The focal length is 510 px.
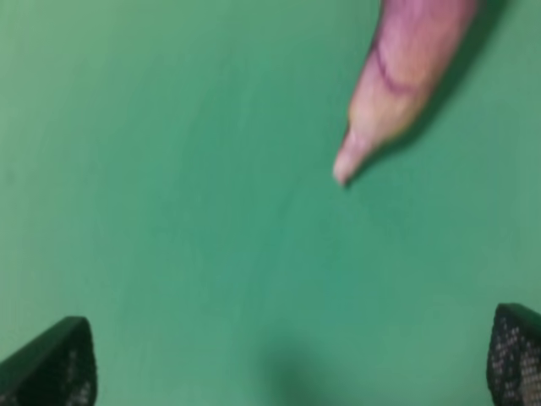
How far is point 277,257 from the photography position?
8.88 inches

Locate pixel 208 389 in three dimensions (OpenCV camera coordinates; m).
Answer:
(-0.029, 0.084, 0.235)

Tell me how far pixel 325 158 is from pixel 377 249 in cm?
4.5

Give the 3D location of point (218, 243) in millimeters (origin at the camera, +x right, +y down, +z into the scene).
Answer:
(-24, 17, 226)

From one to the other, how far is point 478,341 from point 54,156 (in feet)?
0.66

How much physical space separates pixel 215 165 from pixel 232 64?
4.3cm

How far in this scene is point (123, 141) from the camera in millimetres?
222

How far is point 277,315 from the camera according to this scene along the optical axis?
22.9 centimetres

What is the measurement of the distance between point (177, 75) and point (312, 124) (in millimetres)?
61

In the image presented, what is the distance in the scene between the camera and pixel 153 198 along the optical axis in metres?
0.23

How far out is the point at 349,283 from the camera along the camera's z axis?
22.6 cm

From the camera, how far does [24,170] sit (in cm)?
22.5

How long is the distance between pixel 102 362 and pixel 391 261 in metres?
0.14

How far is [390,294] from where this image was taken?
22.5 cm

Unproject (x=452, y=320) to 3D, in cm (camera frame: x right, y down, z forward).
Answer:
(7.8, 5.1, 22.6)

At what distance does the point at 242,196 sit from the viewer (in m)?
0.22

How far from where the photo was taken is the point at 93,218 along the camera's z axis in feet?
0.74

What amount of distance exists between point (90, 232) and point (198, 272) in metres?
0.05
